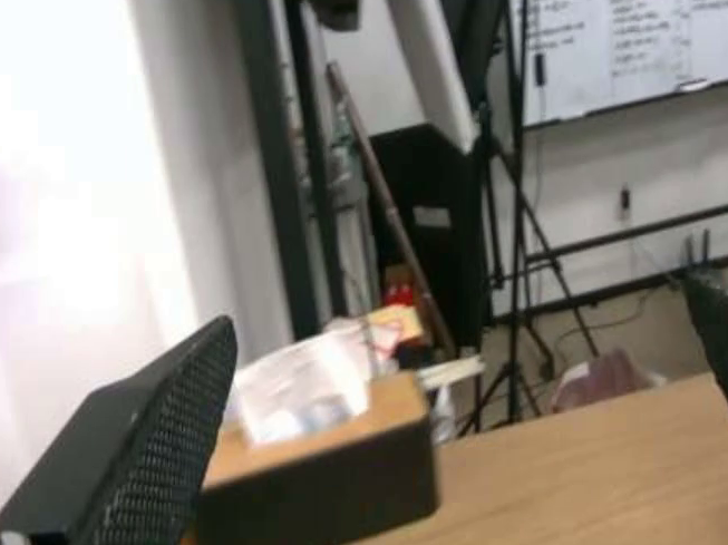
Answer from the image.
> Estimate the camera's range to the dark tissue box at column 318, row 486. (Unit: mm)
501 millimetres from the camera.
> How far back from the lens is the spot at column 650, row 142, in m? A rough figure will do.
It's about 2.46 metres away.
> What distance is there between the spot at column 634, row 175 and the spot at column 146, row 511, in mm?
~2780 millimetres
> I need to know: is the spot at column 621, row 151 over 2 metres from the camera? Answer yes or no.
yes
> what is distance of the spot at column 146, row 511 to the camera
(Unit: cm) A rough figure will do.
Maybe 9 centimetres.
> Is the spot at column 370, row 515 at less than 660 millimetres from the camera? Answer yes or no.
yes
